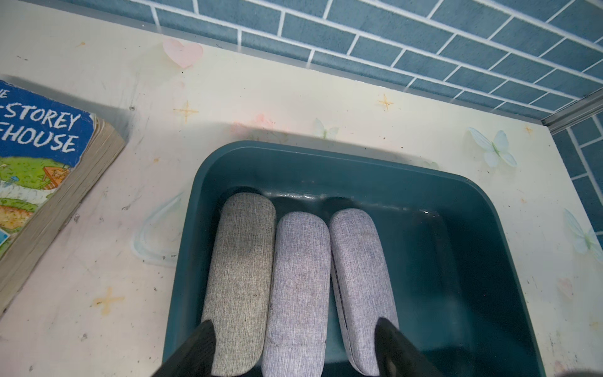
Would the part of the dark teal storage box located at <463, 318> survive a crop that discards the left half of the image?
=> yes
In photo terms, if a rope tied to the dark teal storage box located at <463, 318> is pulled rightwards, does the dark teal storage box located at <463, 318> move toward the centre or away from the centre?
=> away from the centre
